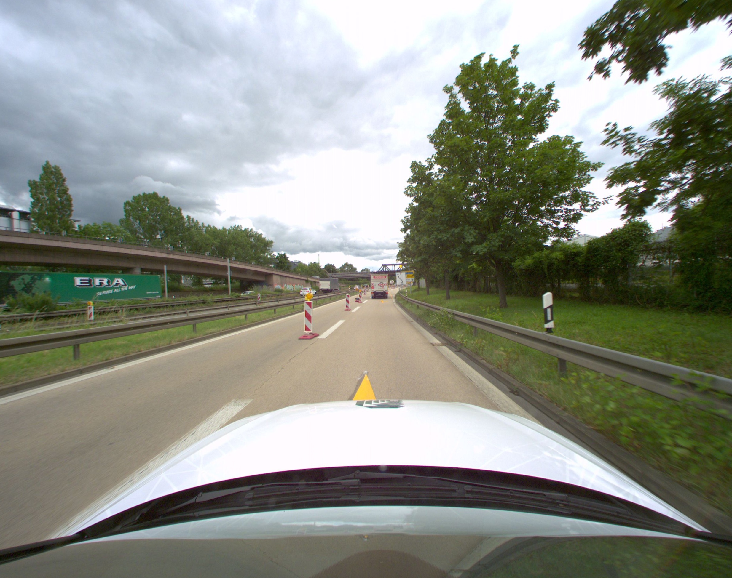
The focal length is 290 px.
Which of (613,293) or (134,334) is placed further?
(613,293)

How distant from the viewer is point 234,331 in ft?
38.3

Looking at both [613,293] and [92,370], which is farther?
[613,293]

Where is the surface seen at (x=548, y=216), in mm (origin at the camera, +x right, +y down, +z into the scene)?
(7785, -3040, 11985)

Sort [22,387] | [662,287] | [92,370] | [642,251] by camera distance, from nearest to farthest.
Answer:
[22,387] < [92,370] < [662,287] < [642,251]

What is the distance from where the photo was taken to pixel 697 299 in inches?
354

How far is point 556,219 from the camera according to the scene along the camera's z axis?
38.9 ft

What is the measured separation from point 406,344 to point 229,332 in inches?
290

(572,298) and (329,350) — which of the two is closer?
(329,350)

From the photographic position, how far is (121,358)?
268 inches

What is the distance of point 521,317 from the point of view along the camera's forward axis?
35.8 feet

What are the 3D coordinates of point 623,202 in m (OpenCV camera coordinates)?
(3.75, -1.24, 4.06)

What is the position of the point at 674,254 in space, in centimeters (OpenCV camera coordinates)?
(1067, -118, 956)

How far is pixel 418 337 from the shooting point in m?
9.43

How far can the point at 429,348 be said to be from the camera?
7.59 m

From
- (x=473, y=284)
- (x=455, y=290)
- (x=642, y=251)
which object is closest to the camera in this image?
(x=642, y=251)

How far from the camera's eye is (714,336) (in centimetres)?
566

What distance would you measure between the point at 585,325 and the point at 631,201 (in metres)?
5.32

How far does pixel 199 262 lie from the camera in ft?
167

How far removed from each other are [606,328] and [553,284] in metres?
11.0

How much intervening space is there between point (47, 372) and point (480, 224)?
15372 mm

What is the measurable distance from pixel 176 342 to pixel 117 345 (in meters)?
1.33

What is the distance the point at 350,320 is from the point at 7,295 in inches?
1081
